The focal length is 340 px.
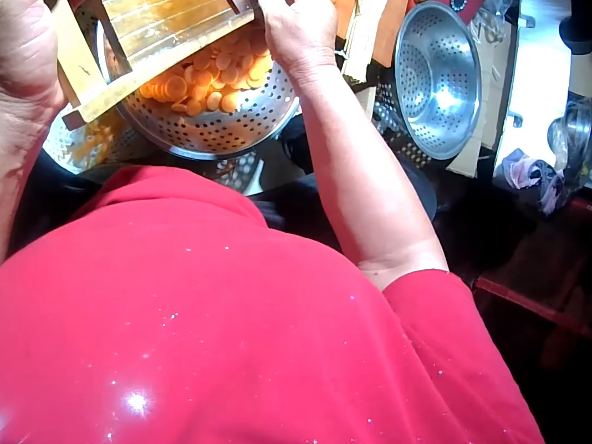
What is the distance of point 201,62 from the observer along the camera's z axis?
0.460m

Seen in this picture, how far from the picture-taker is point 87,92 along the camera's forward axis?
0.155 m

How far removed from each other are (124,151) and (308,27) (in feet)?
1.571

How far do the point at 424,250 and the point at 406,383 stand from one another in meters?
0.150

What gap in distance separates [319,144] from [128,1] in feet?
0.687

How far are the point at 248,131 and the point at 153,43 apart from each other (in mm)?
343

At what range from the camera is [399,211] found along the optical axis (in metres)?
0.292

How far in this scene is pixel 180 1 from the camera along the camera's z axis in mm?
211

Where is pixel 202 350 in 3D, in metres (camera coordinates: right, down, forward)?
(-0.041, 0.061, 0.147)

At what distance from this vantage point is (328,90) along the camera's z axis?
11.61 inches

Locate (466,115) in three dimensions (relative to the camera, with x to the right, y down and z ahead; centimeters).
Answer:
(46.3, -26.4, 80.1)

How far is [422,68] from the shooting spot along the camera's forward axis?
2.617ft

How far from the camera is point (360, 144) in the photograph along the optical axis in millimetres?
296

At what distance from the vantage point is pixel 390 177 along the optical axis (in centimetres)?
29.5

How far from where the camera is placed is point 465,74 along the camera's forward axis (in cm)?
78.4

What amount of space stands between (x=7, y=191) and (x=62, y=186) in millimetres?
116

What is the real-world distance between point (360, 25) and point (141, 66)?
444mm

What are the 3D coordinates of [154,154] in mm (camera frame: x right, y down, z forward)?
(-280, -131, 626)
